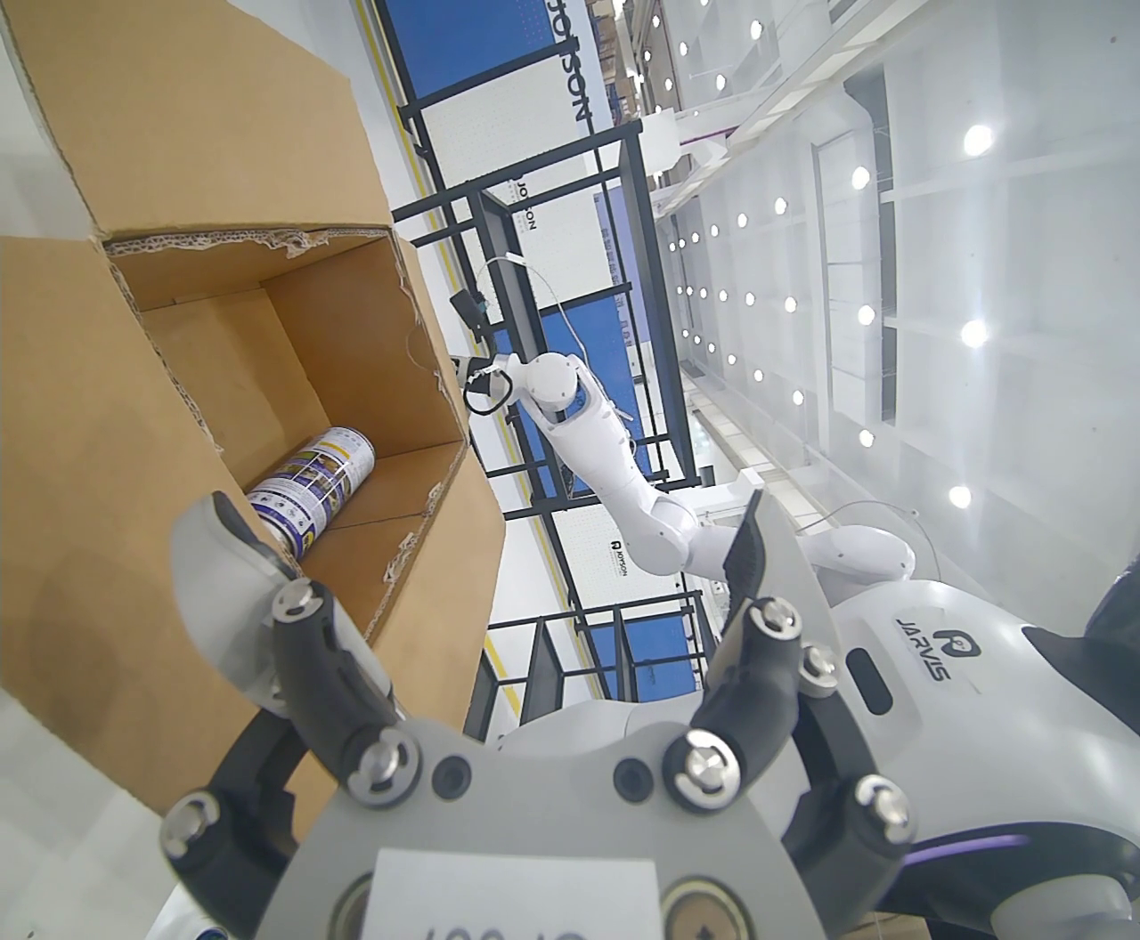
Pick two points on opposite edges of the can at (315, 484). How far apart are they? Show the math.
Real span ≈ 6.2 cm
Endpoints: (289, 458), (340, 508)
Span in the image = √((340 − 289)² + (508 − 458)²) = 71 px
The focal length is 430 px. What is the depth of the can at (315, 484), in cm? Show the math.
Depth = focal length × real span / span in the image = 430 × 6.2 / 71 = 37.5 cm
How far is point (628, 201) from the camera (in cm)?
94.3
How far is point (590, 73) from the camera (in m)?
2.473
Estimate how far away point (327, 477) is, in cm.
38.3
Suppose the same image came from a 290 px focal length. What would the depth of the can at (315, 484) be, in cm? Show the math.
Depth = focal length × real span / span in the image = 290 × 6.2 / 71 = 25.3 cm
